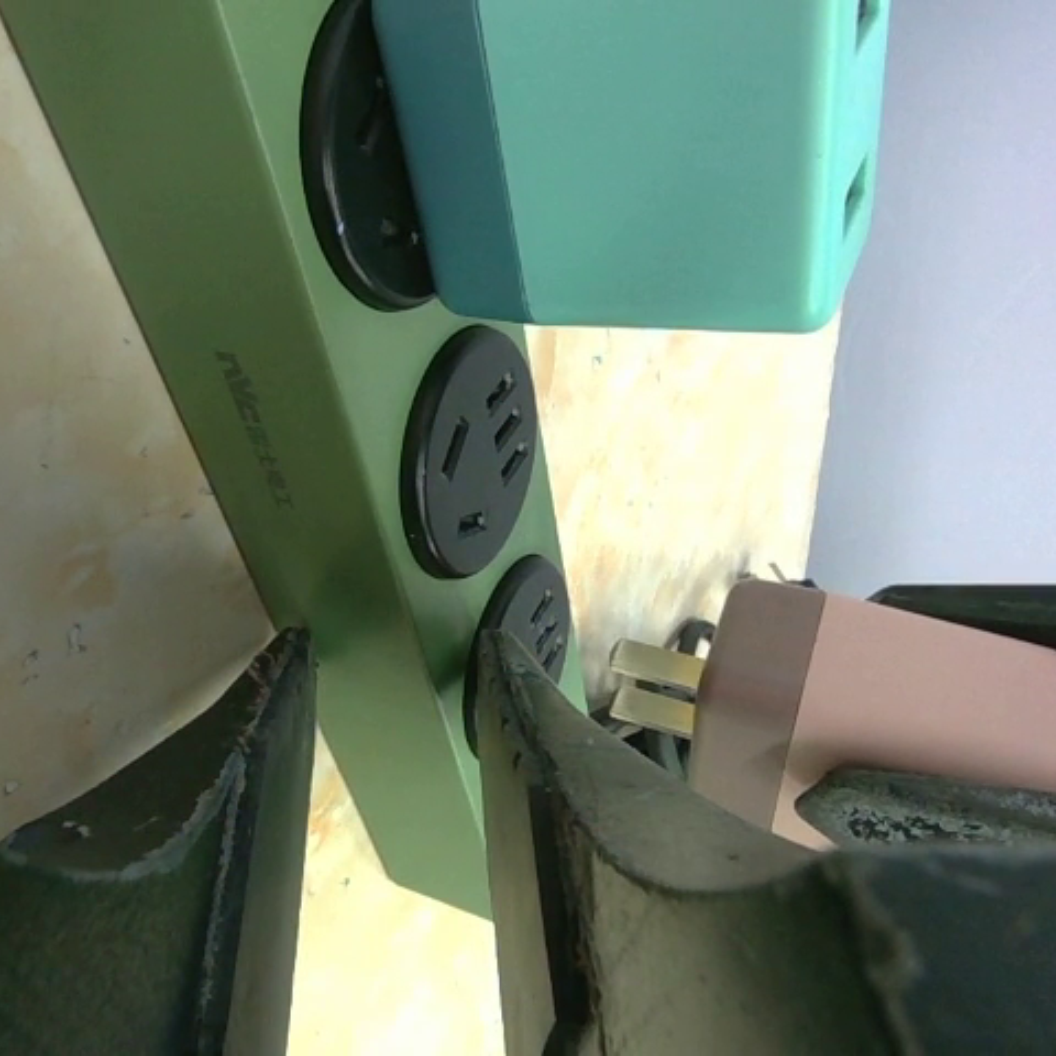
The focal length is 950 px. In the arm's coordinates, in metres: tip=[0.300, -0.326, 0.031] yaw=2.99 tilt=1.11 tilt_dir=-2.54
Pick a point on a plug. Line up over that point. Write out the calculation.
Plug: at (887, 700)
Going straight down, the gripper lands at: (393, 651)
Offset right in the picture: about 0.018 m
Offset up in the picture: about 0.001 m
Picture right, in the arm's axes = (cos(yaw), sin(yaw)) = (cos(2.99), sin(2.99)) = (-0.989, 0.151)
Picture up, in the arm's axes = (-sin(yaw), cos(yaw)) = (-0.151, -0.989)
Move = offset right * picture right + offset up * picture up = 0.018 * (-0.989, 0.151) + 0.001 * (-0.151, -0.989) = (-0.018, 0.002) m
New position = tip + move = (0.300, -0.326) + (-0.018, 0.002) = (0.282, -0.324) m
Length of the move = sqrt((-0.018)^2 + 0.002^2) = 0.018 m
Lined up to begin with (within 0.02 m)? 0.018 < 0.02, so yes
